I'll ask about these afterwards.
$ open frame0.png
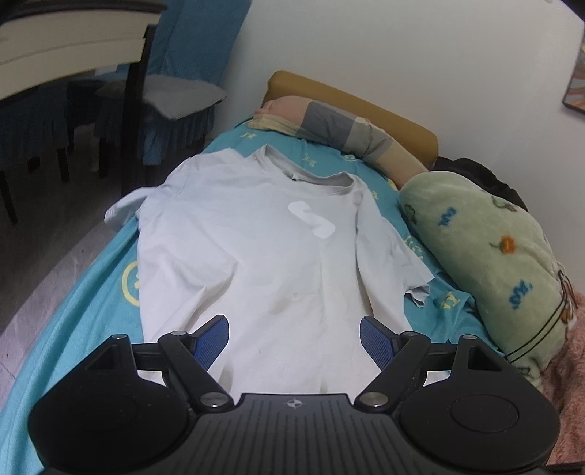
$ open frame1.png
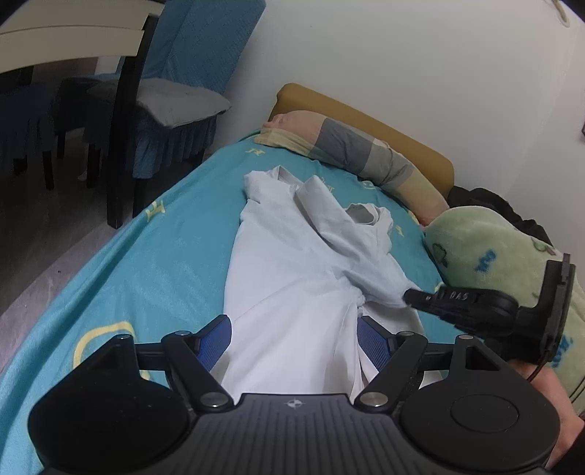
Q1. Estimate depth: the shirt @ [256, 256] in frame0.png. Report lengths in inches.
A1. About 14.3 inches.

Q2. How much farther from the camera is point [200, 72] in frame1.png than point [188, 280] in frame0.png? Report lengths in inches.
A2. 22.6 inches.

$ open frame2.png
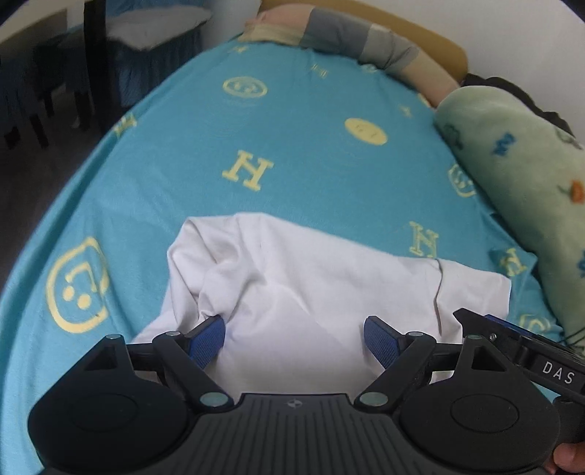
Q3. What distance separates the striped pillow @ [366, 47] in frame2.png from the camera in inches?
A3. About 21.9 inches.

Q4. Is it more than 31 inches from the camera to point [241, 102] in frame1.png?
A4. Yes.

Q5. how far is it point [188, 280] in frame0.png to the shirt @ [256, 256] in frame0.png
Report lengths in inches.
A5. About 4.1 inches.

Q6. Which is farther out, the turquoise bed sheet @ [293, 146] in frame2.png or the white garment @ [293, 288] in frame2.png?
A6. The turquoise bed sheet.

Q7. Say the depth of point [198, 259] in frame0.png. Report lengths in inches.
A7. About 12.7 inches.

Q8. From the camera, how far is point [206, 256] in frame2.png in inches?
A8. About 6.4 inches.

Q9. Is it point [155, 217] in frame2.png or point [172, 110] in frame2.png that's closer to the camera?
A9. Point [155, 217] in frame2.png.

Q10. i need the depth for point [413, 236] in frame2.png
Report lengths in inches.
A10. About 10.3 inches.

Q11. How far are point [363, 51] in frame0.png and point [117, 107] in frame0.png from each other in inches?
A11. About 41.2 inches.

